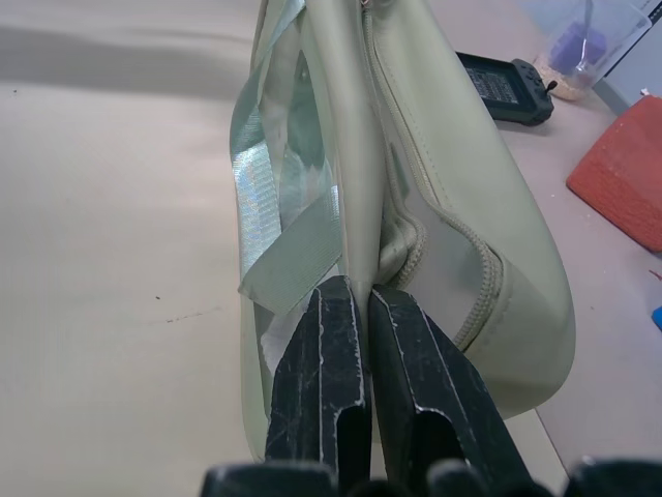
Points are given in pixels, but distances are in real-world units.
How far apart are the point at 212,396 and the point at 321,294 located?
156mm

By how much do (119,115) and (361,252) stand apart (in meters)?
0.28

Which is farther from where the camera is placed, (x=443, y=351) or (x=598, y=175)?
(x=598, y=175)

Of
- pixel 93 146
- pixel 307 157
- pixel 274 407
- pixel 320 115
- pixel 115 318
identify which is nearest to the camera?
pixel 274 407

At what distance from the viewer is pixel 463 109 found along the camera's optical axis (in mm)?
139

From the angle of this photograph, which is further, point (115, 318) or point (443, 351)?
point (115, 318)

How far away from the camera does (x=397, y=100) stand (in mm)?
143

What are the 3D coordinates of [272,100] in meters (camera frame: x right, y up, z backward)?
(-0.026, 0.072, -0.198)

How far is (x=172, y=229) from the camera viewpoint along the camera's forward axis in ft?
0.86

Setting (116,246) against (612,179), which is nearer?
(116,246)

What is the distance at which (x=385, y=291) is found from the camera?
0.294ft

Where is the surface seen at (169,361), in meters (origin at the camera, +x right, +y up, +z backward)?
(-0.084, -0.060, -0.217)

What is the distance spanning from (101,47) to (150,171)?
0.474ft

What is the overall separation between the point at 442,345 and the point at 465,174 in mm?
71

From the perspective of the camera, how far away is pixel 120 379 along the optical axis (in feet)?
0.67

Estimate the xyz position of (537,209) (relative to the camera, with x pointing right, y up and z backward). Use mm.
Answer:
(62, 12, -120)

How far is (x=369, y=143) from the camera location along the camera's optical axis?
0.11 metres

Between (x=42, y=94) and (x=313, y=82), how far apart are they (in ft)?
0.86

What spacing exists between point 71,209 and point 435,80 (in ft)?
0.73

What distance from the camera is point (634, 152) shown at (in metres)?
0.45

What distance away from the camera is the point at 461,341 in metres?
0.10

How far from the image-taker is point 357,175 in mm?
103

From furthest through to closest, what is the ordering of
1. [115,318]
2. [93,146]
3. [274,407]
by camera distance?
[93,146] → [115,318] → [274,407]
